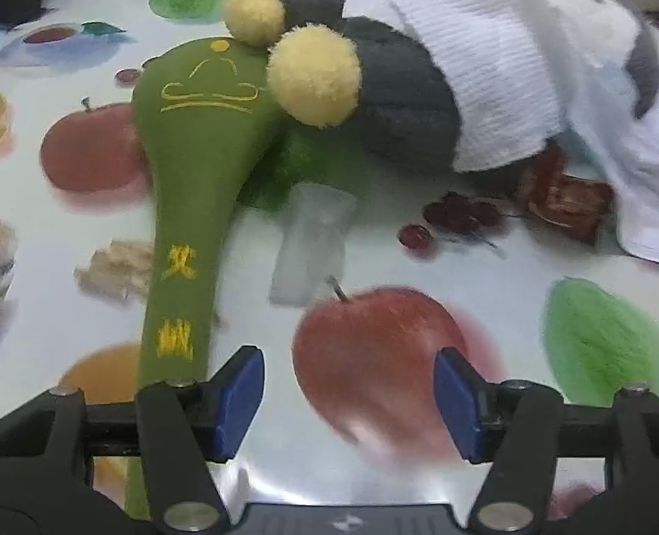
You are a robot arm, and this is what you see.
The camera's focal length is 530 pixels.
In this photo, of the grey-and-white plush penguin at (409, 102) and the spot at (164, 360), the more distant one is the grey-and-white plush penguin at (409, 102).
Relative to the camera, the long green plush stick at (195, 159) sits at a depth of 10.5 inches.
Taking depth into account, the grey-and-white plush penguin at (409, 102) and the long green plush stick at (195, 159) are 4.4 inches apart.
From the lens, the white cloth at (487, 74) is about 9.8 inches away.
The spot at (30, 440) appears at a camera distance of 3.2 inches.
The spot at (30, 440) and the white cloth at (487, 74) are 9.9 inches apart.
